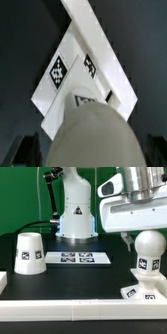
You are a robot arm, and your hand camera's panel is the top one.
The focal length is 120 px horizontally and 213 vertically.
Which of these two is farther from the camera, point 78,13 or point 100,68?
point 100,68

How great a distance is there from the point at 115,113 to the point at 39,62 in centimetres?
13.5

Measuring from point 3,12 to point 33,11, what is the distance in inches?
1.50

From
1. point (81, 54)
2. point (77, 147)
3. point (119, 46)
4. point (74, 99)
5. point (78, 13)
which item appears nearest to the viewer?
point (77, 147)

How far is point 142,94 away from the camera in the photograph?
21.1 centimetres

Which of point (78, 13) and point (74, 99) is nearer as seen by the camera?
point (74, 99)

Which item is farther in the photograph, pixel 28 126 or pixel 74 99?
pixel 28 126

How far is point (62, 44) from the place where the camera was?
0.528ft

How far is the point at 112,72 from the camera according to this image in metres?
0.161

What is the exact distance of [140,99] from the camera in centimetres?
21.1

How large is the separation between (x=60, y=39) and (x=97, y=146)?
0.447 feet

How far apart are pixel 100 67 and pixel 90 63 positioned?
1.7cm

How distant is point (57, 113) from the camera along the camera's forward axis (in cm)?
11.9

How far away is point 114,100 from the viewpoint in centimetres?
17.3

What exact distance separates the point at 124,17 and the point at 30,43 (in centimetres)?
14.2

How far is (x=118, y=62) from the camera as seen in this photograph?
161mm

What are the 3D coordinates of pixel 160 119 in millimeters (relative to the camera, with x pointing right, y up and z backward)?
(146, -40, -226)

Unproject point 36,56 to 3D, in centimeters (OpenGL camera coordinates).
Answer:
(-6.9, 2.1, -16.8)

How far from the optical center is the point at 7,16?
15.5 centimetres

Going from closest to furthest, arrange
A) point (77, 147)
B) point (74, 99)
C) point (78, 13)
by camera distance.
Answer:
point (77, 147) < point (74, 99) < point (78, 13)

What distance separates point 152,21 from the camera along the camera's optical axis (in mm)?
197

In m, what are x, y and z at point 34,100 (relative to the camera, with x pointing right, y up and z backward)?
(-0.069, -0.015, -0.163)

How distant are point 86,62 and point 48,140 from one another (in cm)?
9.3
